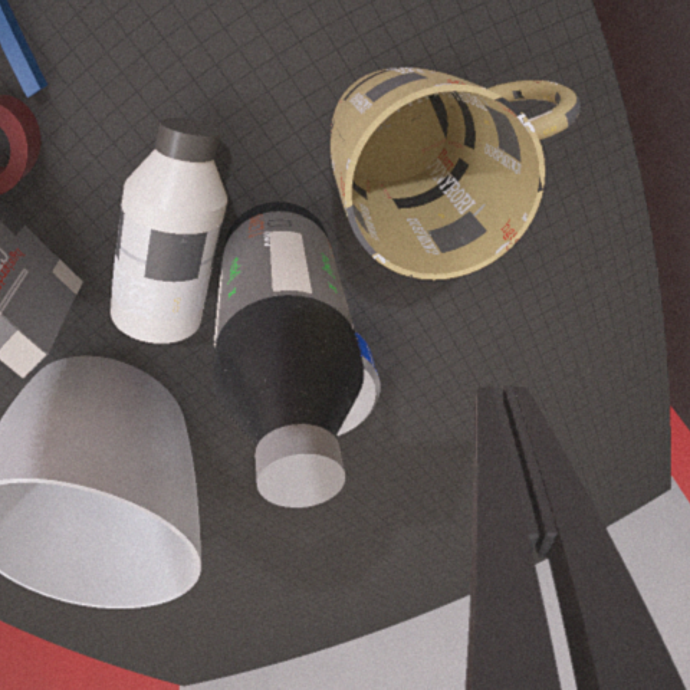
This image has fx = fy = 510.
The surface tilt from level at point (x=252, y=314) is 90 deg.
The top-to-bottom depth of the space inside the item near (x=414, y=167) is 94 millimetres.
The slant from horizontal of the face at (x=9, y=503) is 84 deg.
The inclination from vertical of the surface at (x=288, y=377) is 29 deg.
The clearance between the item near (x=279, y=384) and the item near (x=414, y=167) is 27 millimetres.
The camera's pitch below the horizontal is 51 deg.
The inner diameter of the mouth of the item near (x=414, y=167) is 76 millimetres.
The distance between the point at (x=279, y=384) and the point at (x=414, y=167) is 159 millimetres.
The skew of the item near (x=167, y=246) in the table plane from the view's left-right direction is 71 deg.
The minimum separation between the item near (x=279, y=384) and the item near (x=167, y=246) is 5 millimetres.
